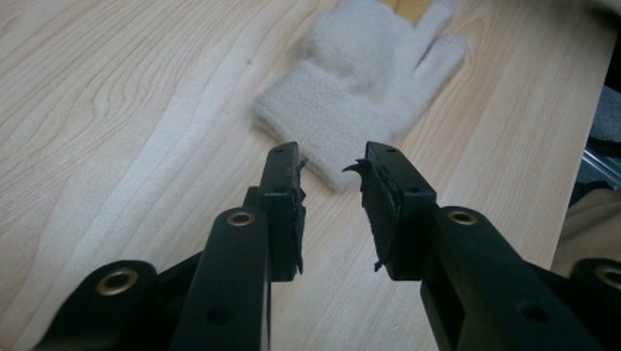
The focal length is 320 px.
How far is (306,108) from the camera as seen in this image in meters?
0.184

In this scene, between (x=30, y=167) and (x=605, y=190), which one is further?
(x=605, y=190)

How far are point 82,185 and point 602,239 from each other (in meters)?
0.359

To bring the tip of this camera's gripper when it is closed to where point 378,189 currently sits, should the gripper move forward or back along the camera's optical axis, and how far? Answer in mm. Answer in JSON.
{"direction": "back", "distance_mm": 19}

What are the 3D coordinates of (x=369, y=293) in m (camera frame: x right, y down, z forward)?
(0.033, 0.064, 0.171)

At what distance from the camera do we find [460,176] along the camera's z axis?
0.209m

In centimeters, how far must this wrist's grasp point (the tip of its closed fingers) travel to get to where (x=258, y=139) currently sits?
9.0

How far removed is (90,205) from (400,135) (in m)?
0.182

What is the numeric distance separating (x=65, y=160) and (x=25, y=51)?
0.243 feet

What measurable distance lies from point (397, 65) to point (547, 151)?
0.424ft

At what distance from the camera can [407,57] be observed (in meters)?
0.222

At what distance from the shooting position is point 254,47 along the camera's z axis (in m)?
0.211

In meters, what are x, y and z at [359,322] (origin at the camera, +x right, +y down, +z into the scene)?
(0.026, 0.077, 0.165)

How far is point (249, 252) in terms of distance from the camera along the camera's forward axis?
0.212 ft

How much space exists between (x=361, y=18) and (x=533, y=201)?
0.169 m

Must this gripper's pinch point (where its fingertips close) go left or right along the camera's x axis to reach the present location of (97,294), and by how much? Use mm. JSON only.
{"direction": "left", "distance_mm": 48}

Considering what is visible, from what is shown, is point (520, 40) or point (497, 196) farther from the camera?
point (520, 40)

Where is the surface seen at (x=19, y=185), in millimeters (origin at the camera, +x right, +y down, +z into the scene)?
(-143, 5, 156)

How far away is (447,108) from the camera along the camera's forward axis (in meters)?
0.226

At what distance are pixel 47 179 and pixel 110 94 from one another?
0.185ft

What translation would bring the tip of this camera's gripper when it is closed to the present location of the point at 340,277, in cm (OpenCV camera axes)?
(0.6, 4.9, 5.8)

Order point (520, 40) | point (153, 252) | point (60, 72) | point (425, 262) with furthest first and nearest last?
point (520, 40)
point (60, 72)
point (153, 252)
point (425, 262)

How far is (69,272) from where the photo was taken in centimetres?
14.7

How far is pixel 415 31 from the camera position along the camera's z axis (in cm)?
22.6

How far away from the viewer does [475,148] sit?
0.219 m

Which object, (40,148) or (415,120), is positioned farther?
(415,120)

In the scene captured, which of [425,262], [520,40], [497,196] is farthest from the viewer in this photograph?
[520,40]
